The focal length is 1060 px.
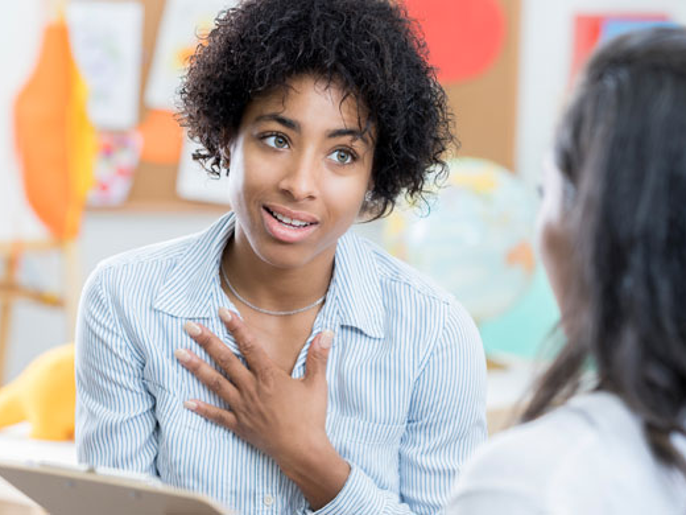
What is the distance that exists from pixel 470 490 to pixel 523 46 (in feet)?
10.5

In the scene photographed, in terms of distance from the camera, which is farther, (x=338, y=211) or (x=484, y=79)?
(x=484, y=79)

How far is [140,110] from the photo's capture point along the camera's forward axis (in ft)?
10.9

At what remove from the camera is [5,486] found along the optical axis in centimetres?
154

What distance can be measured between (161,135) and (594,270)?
111 inches

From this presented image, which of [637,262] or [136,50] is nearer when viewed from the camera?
[637,262]

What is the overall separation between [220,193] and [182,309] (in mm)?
2238

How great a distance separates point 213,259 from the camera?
1248mm

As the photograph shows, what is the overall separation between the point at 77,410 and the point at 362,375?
348 mm

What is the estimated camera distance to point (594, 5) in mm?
3588

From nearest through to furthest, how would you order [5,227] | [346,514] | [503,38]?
1. [346,514]
2. [5,227]
3. [503,38]

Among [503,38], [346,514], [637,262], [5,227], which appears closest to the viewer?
[637,262]

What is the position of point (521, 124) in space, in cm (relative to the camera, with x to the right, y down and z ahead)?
(63, -47, 374)

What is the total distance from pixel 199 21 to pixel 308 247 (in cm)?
228

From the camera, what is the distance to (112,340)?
1.20 meters

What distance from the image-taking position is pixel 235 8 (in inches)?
48.1

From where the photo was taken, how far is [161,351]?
120 centimetres

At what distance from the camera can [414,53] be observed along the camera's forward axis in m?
1.23

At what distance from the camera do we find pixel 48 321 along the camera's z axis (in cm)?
344

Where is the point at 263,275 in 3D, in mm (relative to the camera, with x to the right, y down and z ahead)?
(-93, 21, 1235)

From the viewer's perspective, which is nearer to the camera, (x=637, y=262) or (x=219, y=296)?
(x=637, y=262)

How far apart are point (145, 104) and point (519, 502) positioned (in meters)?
2.84

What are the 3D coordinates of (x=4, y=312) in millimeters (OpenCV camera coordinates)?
(-985, 159, 3092)
